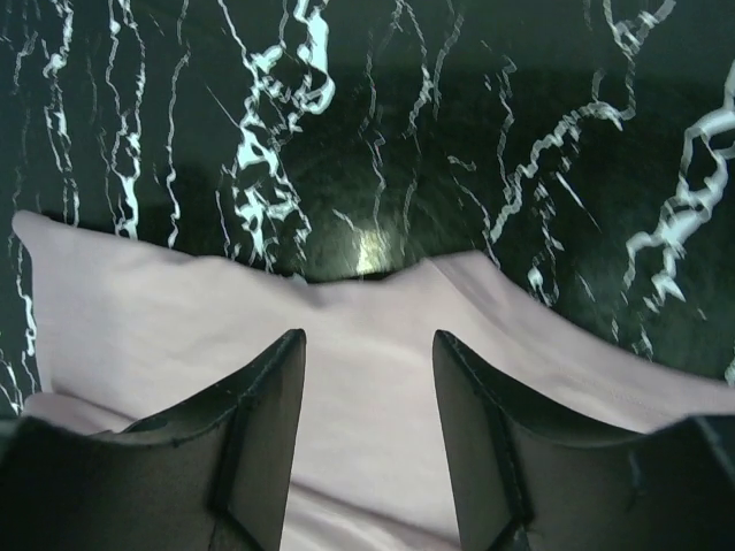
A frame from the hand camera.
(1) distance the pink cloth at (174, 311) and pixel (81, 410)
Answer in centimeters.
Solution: 13.2
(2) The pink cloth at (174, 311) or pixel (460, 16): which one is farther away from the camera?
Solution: pink cloth at (174, 311)
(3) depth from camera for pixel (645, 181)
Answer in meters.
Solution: 0.197
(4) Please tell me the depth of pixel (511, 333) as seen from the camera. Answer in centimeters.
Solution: 23.0
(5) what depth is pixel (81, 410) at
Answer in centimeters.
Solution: 35.0
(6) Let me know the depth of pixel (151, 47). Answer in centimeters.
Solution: 27.4
